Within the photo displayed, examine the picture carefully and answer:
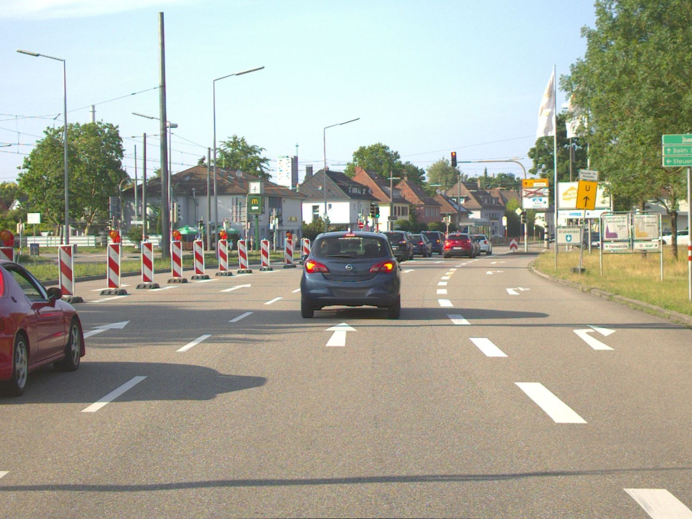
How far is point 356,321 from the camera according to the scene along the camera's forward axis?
2392 cm

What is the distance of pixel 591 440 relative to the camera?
422 inches

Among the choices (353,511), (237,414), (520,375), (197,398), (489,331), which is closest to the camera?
(353,511)

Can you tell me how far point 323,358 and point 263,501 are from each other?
28.9 feet

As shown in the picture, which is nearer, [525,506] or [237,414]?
[525,506]

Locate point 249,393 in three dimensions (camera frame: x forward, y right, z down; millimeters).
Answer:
(13602, -883, 1220)

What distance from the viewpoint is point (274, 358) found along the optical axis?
17.3m

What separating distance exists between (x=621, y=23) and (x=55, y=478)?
114 feet

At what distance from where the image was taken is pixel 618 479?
9.11 metres

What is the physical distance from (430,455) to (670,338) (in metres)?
11.3

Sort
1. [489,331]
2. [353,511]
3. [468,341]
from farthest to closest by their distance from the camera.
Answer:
[489,331] > [468,341] > [353,511]

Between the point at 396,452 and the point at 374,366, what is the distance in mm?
6092

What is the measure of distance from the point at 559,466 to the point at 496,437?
133cm

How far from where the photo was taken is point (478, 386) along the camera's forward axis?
47.2 feet

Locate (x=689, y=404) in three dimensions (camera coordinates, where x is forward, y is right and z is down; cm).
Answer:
(1306, 302, 127)

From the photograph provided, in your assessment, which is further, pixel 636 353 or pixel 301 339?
pixel 301 339

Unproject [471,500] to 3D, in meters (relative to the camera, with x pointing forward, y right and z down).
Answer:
(8.41, 0.71, 1.36)

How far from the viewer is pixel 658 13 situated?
132ft

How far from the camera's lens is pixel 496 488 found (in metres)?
8.80

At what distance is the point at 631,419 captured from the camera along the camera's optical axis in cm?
1206

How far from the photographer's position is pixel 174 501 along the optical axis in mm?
8264

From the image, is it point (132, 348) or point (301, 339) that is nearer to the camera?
point (132, 348)

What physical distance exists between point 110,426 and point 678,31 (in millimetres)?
30908
